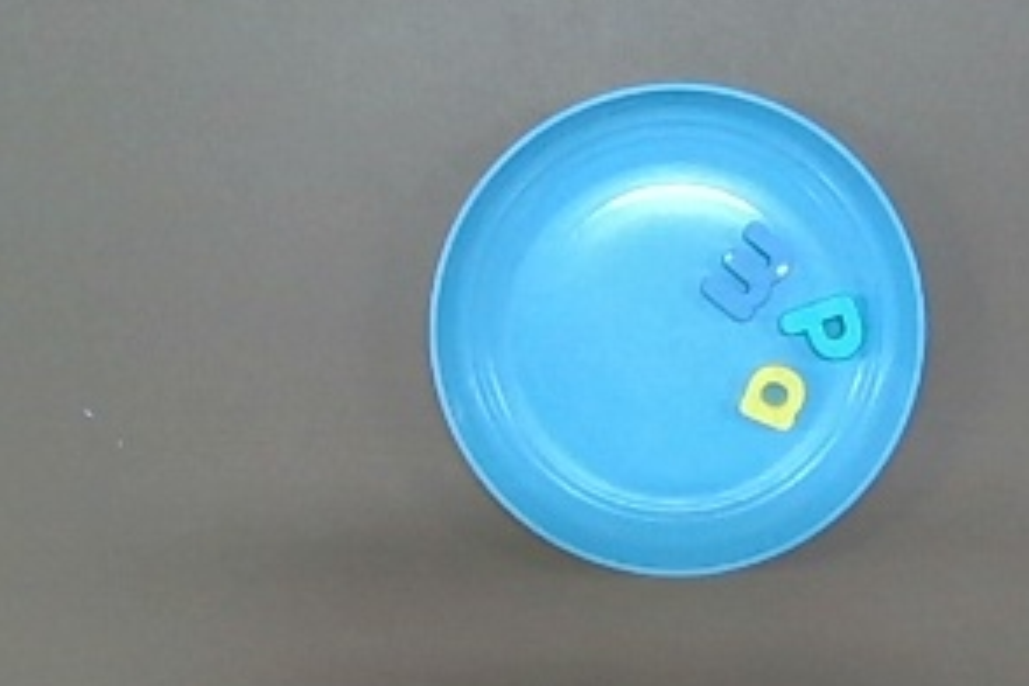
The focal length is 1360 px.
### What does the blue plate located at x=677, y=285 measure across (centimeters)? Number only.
19.7

